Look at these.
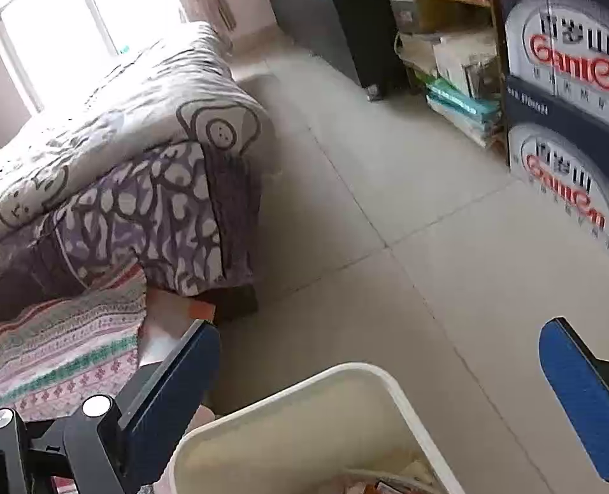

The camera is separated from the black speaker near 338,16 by 96.0 cm.
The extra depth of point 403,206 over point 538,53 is 32.3 cm.
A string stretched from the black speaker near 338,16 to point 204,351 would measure 109.1 cm.
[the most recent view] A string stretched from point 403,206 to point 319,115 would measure 57.5 cm.
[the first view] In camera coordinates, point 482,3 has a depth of 55.4 cm.
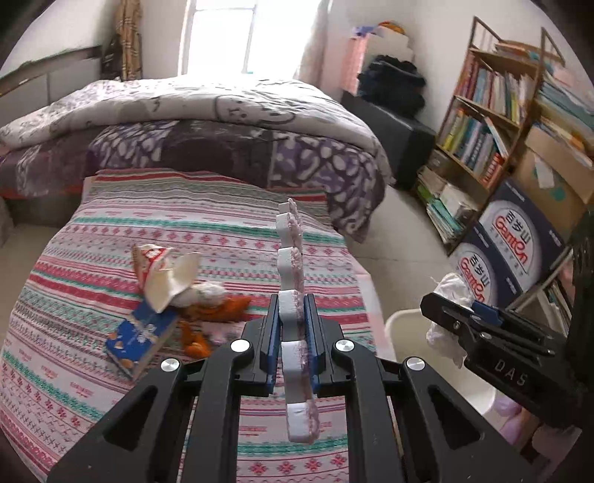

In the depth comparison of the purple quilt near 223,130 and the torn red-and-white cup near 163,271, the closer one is the torn red-and-white cup.
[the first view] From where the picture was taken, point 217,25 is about 208.0 cm away.
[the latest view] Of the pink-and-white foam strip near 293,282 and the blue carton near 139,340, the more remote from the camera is the blue carton.
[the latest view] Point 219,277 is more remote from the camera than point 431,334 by 17.3 cm.
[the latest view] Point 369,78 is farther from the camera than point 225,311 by 106.4 cm.
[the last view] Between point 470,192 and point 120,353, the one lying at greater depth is point 470,192.
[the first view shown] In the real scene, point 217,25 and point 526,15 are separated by 208.5 cm, point to point.
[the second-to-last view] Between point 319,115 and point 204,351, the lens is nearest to point 204,351.
